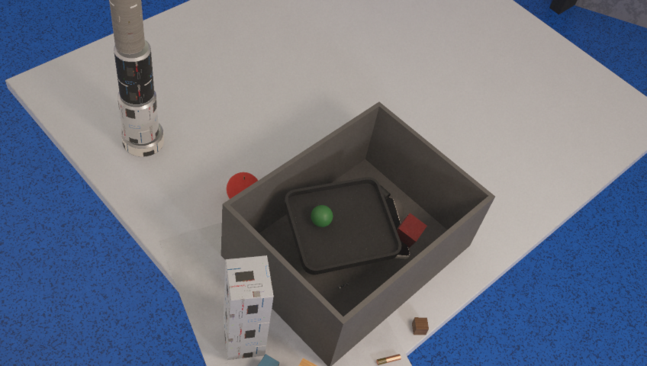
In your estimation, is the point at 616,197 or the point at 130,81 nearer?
the point at 130,81

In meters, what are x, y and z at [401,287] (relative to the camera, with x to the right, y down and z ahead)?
(0.137, 0.183, 1.312)

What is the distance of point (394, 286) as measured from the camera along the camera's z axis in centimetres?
126.6

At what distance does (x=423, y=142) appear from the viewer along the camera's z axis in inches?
56.78

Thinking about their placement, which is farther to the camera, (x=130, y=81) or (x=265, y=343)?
(x=130, y=81)

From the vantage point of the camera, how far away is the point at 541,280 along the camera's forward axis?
2486 mm

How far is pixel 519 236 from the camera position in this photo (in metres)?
1.546

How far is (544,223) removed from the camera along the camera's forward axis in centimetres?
157.6

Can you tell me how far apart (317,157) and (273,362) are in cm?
39.4

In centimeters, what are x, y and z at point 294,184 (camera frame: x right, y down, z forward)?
(-5.5, 0.4, 143.9)

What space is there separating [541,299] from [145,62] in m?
1.608

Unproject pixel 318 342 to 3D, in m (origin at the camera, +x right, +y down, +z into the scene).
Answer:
(-0.009, 0.277, 1.297)

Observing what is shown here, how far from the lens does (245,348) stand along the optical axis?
1.277 metres

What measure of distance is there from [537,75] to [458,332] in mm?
880

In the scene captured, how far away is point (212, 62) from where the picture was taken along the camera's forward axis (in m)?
1.742

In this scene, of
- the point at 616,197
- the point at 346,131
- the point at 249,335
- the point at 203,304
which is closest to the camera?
the point at 249,335

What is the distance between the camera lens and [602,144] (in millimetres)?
1737

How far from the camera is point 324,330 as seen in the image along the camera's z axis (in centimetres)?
125.1

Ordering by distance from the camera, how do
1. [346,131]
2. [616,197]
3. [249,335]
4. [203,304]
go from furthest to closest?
[616,197] > [346,131] > [203,304] > [249,335]

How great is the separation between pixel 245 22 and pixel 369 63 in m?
0.323

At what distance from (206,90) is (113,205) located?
36.5cm

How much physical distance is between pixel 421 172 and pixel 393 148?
0.078m

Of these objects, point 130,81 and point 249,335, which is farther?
point 130,81
